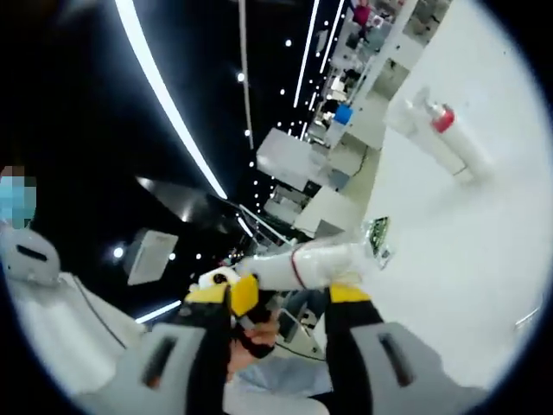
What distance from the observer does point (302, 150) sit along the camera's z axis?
4748 millimetres

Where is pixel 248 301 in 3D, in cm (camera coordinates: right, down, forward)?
(-2.6, 8.5, 14.3)

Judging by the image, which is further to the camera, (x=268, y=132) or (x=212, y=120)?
(x=268, y=132)

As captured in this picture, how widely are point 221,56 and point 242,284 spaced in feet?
9.800

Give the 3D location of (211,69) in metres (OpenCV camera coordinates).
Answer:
(-0.957, -1.968, 1.945)

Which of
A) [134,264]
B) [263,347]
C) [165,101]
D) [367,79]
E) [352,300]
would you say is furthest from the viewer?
[367,79]

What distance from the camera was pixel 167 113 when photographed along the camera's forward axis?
1.478 metres

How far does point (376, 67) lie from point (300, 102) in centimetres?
412.4

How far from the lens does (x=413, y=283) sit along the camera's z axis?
22.5 centimetres

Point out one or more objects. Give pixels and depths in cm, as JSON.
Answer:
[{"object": "tube", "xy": [406, 116], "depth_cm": 17.5}, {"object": "packet", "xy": [378, 235], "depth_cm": 43.8}]

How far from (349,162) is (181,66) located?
11.207 feet

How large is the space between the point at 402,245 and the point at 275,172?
4.944 meters

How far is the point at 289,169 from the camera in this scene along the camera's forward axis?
4700mm

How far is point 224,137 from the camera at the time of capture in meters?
3.326

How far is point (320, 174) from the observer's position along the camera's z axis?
4561 millimetres

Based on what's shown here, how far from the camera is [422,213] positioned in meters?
0.284

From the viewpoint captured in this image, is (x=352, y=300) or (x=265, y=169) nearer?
(x=352, y=300)

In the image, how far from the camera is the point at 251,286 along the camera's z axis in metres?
0.145
